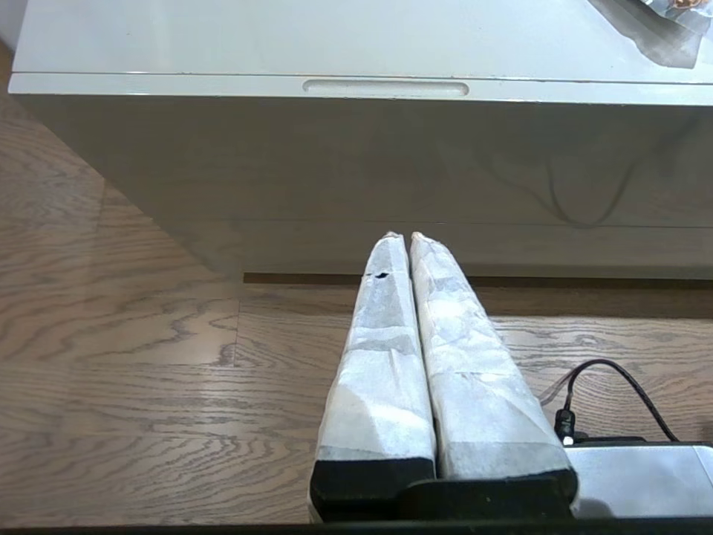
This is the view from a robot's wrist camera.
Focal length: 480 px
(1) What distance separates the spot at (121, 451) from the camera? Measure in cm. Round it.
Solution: about 88 cm
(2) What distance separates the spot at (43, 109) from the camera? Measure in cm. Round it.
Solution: about 38 cm
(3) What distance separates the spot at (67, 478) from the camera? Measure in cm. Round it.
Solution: about 87 cm
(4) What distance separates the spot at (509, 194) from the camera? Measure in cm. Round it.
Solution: about 52 cm
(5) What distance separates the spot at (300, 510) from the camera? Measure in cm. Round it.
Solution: about 84 cm
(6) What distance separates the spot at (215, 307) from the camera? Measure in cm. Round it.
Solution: about 95 cm
